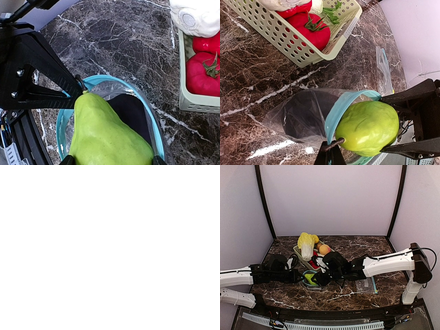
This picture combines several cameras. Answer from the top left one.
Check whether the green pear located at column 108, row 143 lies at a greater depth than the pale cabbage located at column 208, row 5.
No
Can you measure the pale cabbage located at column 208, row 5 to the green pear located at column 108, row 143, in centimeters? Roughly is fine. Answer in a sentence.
In the real scene, the pale cabbage located at column 208, row 5 and the green pear located at column 108, row 143 are separated by 16 cm, point to point.
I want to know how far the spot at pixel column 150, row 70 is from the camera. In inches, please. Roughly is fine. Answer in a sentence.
Relative to the camera, the spot at pixel column 150, row 70 sits at a depth of 10 in.
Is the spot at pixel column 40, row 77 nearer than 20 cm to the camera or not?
No
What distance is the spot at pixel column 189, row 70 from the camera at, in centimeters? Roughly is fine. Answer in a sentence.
From where the picture was taken, the spot at pixel column 189, row 70 is about 18 cm away.
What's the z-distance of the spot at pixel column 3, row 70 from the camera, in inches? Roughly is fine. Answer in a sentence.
The spot at pixel column 3, row 70 sits 4 in from the camera.
